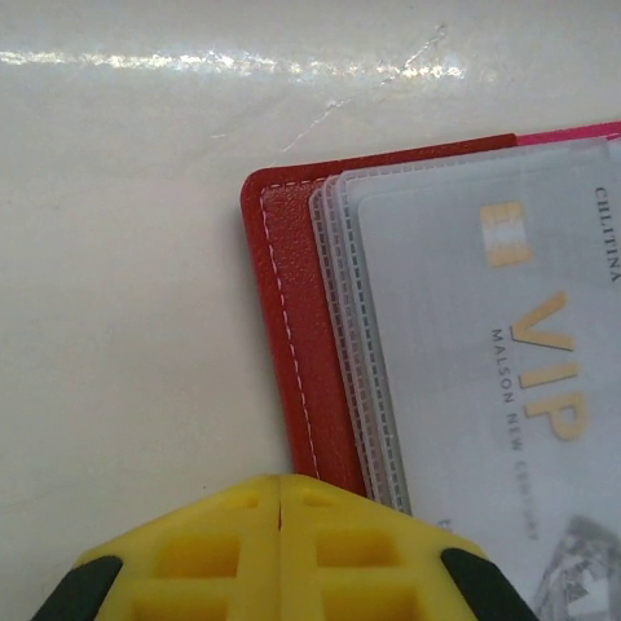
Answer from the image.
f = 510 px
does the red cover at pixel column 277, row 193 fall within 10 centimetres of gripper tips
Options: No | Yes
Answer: Yes
